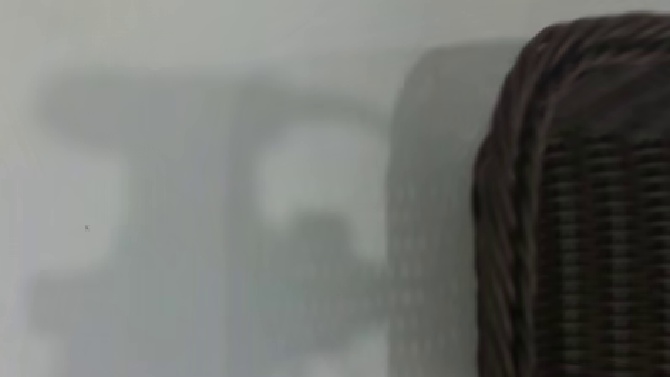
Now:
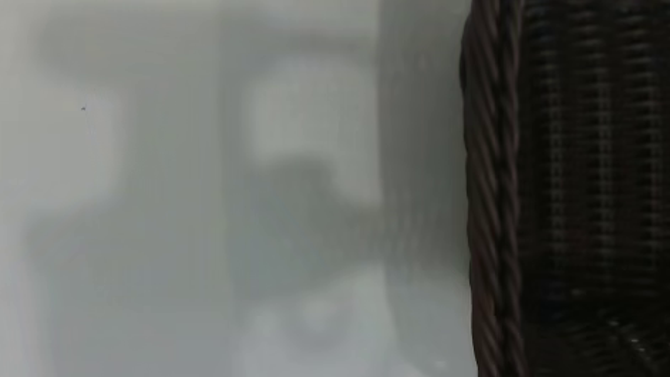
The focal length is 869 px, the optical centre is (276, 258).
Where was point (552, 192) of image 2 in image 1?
[564, 323]
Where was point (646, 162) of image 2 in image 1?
[661, 297]
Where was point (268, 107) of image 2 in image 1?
[275, 223]
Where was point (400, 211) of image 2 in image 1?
[407, 333]
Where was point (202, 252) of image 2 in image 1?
[201, 368]
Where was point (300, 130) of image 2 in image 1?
[307, 247]
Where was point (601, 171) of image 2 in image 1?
[614, 303]
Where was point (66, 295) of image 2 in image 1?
out of view
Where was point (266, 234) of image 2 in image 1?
[268, 352]
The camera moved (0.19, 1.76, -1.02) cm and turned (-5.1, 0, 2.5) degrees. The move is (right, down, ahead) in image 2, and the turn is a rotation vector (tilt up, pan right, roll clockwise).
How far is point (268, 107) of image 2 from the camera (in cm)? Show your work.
In image 1: (275, 223)
Lens distortion: small
Without the rotation = (275, 223) rotated by (5.1, 0, -2.5) degrees = (272, 145)
Disparity in y = 145 - 107 = 38 px
Pixels from centre = 145 - 258 = -113 px
Depth = (focal length * move down - pixels from centre * move ahead) / disparity = (869 * 1.76 - (-113) * (-1.02)) / 38 = (1529.44 - 115.26) / 38 = 1414.18 / 38 = 37.2 cm
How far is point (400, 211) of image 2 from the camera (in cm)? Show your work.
In image 1: (407, 333)
Lens distortion: small
Without the rotation = (407, 333) rotated by (5.1, 0, -2.5) degrees = (408, 250)
Disparity in y = 250 - 211 = 39 px
Pixels from centre = 250 - 258 = -8 px
Depth = (focal length * move down - pixels from centre * move ahead) / disparity = (869 * 1.76 - (-8) * (-1.02)) / 39 = (1529.44 - 8.16) / 39 = 1521.28 / 39 = 39.0 cm
